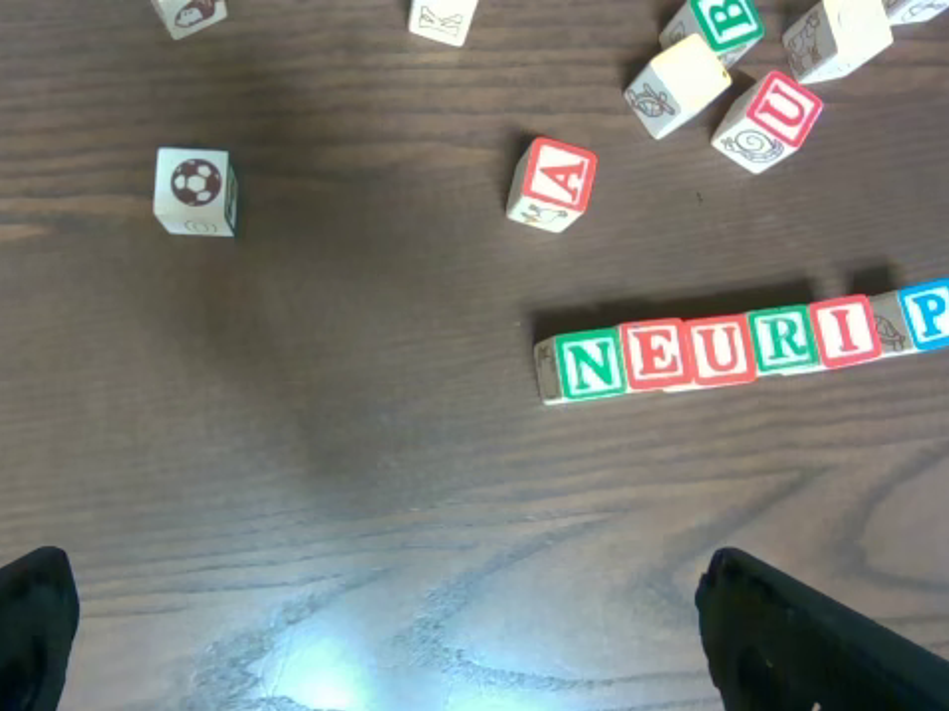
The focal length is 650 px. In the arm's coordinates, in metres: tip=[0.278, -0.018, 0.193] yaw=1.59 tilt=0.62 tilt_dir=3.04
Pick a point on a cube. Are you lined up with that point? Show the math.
Cube: at (683, 78)
Spot straight below the gripper: (344, 499)
Offset right in the image ≈ 0.151 m
Offset up in the image ≈ 0.192 m
Image right, in the arm's axes = (cos(yaw), sin(yaw)) = (cos(1.59), sin(1.59)) = (-0.019, 1.000)
Image up, in the arm's axes = (-sin(yaw), cos(yaw)) = (-1.000, -0.019)
Move = offset right * image right + offset up * image up = 0.151 * (-0.019, 1.000) + 0.192 * (-1.000, -0.019) = (-0.195, 0.147) m
New position = tip + move = (0.278, -0.018) + (-0.195, 0.147) = (0.083, 0.129) m
Length of the move = sqrt((-0.195)^2 + 0.147^2) = 0.244 m
Lined up (within 0.02 m)? 0.244 >= 0.02, so no
